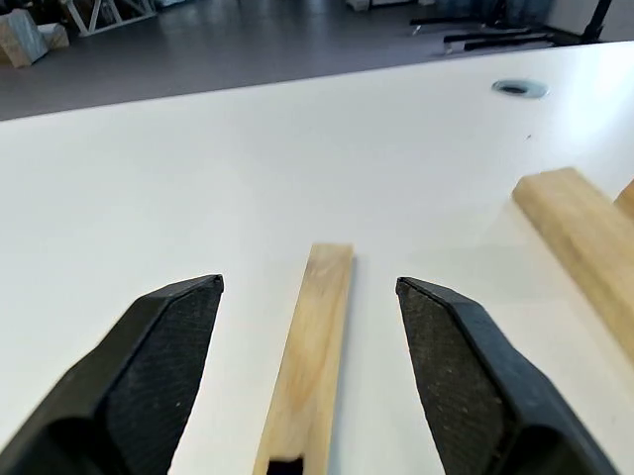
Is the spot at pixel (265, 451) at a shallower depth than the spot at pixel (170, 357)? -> no
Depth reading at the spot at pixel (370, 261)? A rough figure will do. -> I'd estimate 181 mm.
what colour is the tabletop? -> the tabletop is white.
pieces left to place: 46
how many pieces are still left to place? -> 46 pieces
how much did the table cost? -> can't tell from the photo
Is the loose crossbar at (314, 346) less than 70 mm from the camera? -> no
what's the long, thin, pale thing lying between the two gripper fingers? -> it's a narrow strip of wood.
